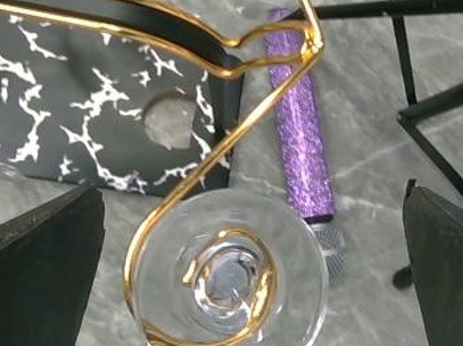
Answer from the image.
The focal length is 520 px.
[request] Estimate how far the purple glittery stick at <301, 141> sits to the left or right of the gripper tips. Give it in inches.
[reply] Right: 1.2 in.
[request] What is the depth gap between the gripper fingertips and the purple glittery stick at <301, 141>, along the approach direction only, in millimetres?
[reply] 215 mm.
